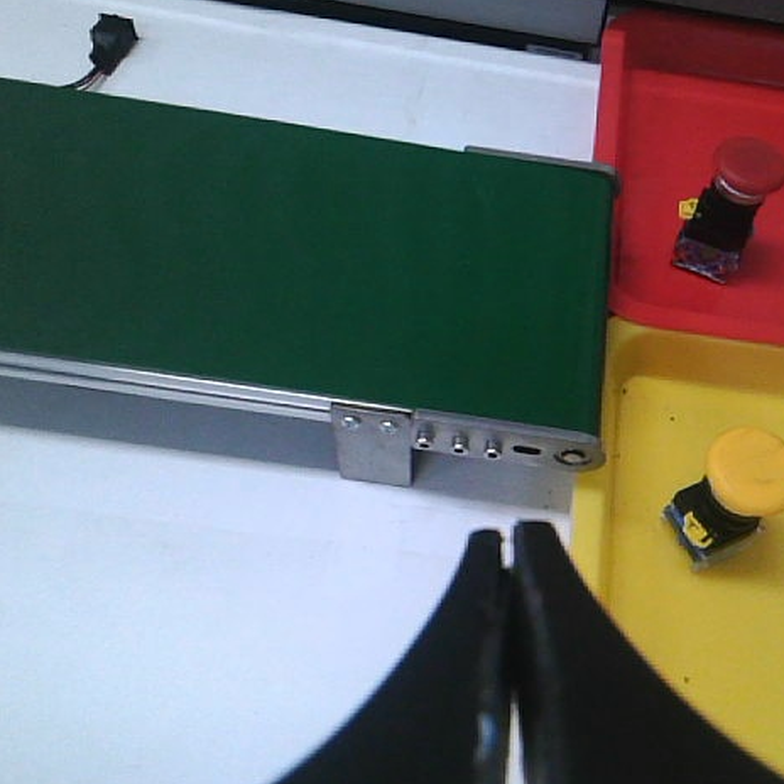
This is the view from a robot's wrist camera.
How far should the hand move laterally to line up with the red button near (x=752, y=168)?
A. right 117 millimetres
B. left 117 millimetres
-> A
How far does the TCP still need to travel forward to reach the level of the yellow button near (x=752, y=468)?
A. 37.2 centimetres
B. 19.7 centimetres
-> B
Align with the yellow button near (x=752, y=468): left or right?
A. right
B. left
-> A
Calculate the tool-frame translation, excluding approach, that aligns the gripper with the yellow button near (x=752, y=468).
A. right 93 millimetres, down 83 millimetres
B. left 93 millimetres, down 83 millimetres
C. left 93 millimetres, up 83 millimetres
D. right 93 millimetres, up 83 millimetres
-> A
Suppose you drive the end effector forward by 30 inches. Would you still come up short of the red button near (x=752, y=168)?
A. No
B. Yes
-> A
